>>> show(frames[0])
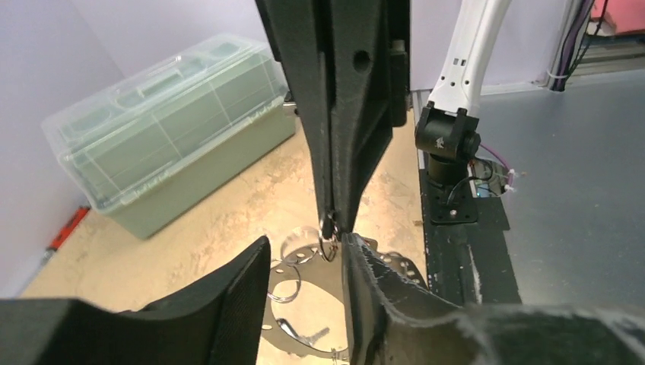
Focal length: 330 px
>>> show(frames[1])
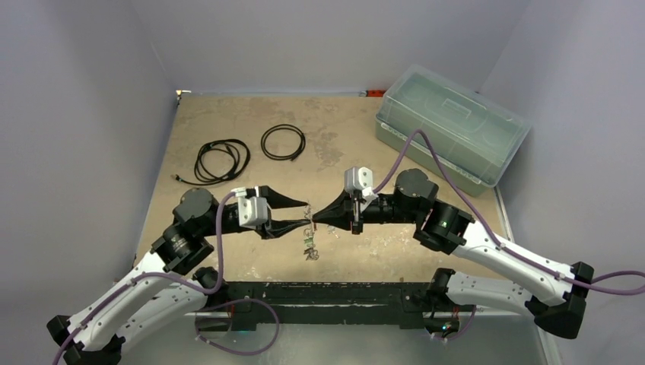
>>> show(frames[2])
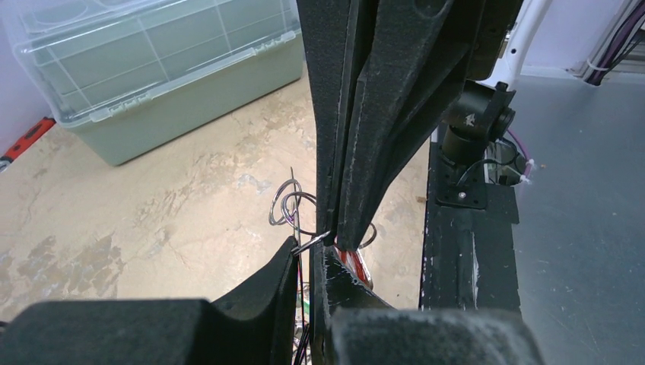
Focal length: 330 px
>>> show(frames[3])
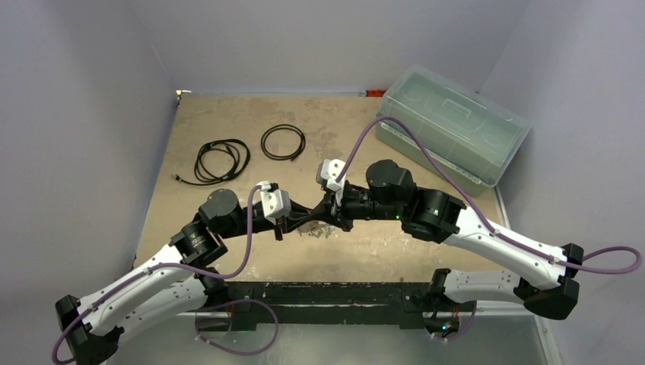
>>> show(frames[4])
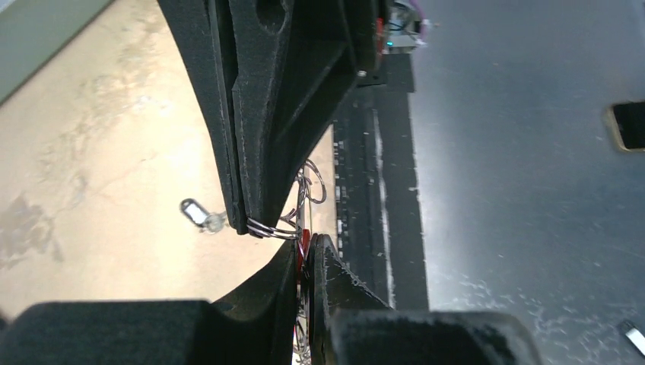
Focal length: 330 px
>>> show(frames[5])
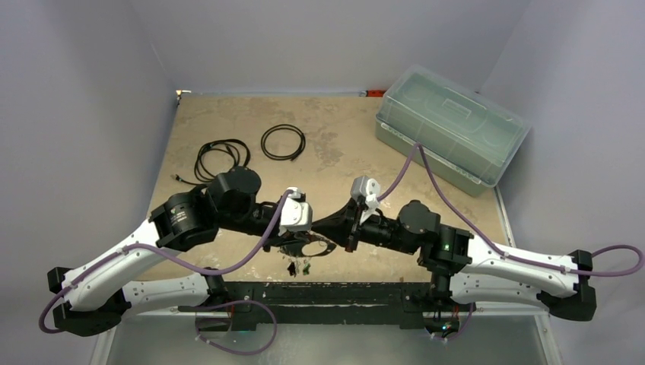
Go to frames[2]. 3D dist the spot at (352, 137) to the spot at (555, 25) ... 714 millimeters.
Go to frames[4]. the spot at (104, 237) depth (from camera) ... 433 millimeters.
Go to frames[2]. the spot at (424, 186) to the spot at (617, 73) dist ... 502 millimeters.
